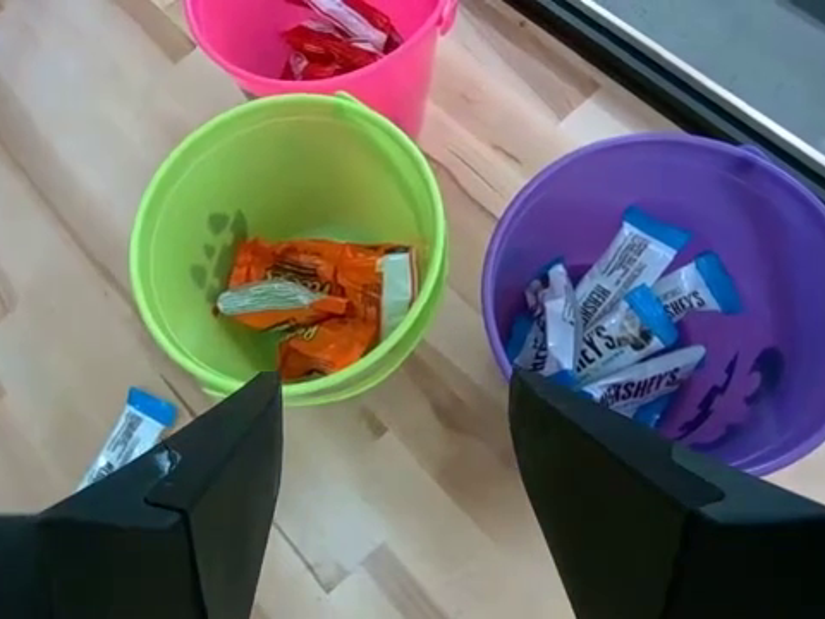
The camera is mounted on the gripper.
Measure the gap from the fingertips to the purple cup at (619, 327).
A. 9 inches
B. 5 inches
A
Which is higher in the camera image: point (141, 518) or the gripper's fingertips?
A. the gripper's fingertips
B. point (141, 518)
A
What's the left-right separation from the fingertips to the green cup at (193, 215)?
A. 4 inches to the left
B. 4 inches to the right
A
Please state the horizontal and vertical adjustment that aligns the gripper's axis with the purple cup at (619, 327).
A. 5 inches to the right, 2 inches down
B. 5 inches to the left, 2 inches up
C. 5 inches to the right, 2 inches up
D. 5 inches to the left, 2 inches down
A
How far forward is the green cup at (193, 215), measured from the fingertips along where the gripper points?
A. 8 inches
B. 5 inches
A
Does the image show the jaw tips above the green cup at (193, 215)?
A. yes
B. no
B
